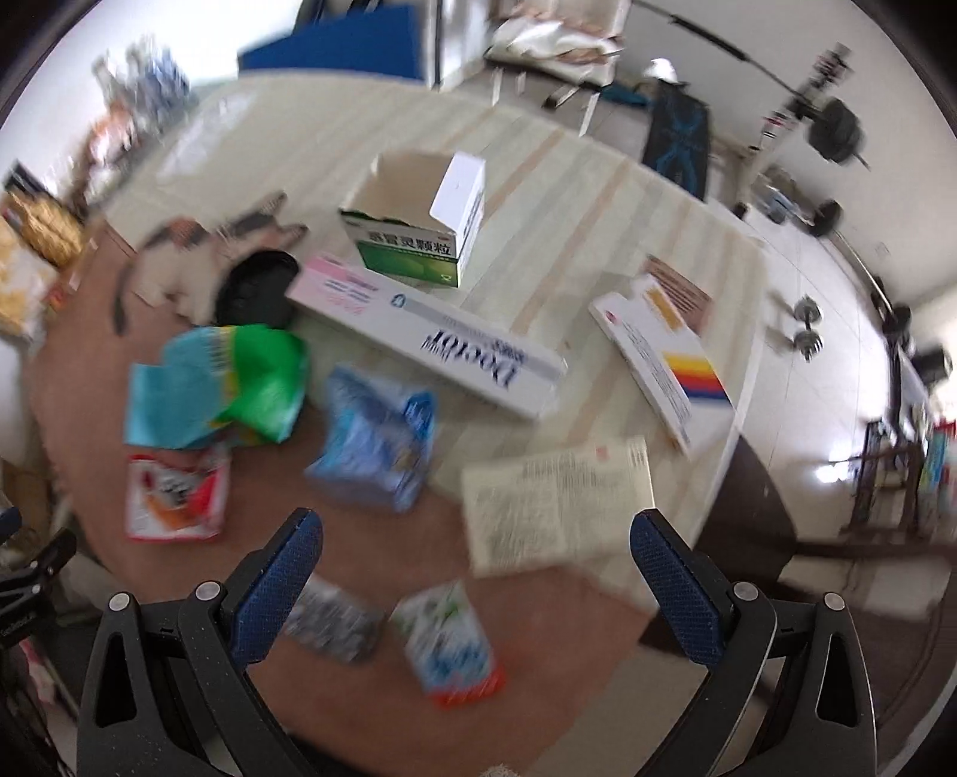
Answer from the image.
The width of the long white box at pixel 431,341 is 4.8 cm.
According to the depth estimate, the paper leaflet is 22.7 cm from the camera.
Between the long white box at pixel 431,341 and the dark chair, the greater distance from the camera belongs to the dark chair.
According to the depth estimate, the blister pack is 21.6 cm from the camera.
